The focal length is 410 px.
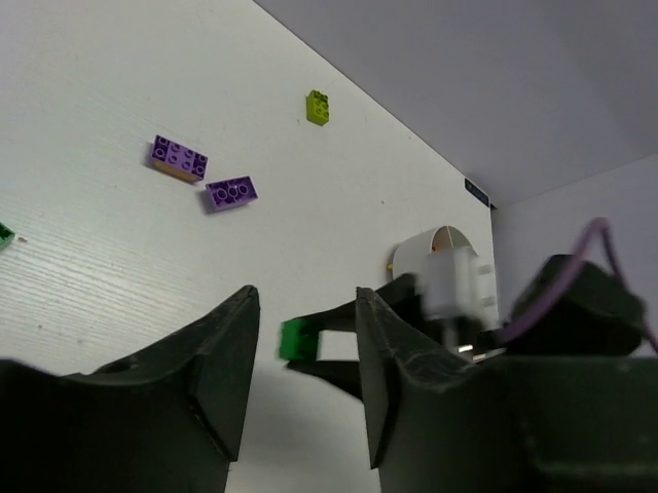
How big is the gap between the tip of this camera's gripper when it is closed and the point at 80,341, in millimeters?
314

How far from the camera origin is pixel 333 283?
1.941ft

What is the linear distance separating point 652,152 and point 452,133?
40.9cm

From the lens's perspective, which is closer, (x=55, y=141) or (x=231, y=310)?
(x=231, y=310)

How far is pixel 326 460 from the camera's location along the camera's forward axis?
503mm

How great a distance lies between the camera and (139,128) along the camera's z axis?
45.9cm

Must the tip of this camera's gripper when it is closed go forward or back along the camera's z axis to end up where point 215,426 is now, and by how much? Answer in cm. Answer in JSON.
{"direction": "back", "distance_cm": 5.8}

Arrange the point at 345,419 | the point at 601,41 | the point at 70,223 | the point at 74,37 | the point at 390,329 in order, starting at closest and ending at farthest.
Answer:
1. the point at 390,329
2. the point at 70,223
3. the point at 74,37
4. the point at 345,419
5. the point at 601,41

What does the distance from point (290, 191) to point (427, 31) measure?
356mm

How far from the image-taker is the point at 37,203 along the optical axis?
14.69 inches

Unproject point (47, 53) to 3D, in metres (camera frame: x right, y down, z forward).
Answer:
(-0.284, -0.204, 0.415)

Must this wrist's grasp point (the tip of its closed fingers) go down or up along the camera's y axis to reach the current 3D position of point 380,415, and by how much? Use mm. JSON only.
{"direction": "down", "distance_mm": 19}

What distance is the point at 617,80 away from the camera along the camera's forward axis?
689 millimetres

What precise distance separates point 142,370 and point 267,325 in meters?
0.436

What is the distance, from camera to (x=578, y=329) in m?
0.252

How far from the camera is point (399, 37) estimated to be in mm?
670

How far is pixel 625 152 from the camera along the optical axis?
0.833 metres

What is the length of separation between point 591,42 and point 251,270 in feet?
2.104

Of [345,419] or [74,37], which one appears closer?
[74,37]

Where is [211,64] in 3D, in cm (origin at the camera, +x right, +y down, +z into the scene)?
(-15.1, -25.6, 55.0)

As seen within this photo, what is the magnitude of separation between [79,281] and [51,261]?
1.17 inches

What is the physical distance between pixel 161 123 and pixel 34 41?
14.0 cm

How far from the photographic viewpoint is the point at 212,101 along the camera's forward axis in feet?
1.755

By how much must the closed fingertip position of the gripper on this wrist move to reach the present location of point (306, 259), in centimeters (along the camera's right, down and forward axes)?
(-1.5, -0.4, 42.1)

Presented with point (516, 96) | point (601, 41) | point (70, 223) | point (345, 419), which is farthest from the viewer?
point (516, 96)

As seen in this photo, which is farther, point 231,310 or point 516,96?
point 516,96

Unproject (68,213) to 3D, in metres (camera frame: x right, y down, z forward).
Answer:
(-0.246, -0.036, 0.388)
